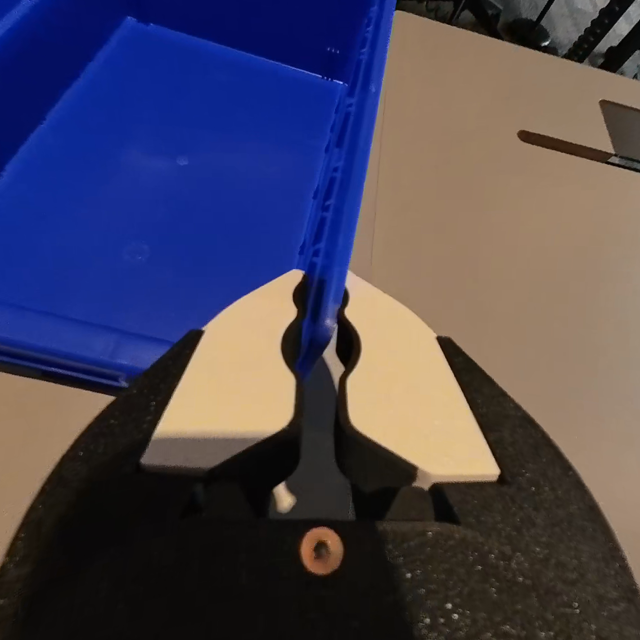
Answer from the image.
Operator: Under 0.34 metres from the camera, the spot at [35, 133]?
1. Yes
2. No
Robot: 1
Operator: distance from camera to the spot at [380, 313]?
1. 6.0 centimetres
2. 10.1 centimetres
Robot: 2
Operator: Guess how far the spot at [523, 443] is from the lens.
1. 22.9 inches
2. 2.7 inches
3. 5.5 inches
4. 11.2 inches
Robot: 2
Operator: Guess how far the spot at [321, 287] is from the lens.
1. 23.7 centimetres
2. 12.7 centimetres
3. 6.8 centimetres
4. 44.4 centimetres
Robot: 2
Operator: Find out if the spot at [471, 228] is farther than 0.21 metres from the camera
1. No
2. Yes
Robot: 2
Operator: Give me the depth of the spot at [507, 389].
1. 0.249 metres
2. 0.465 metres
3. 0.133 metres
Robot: 1
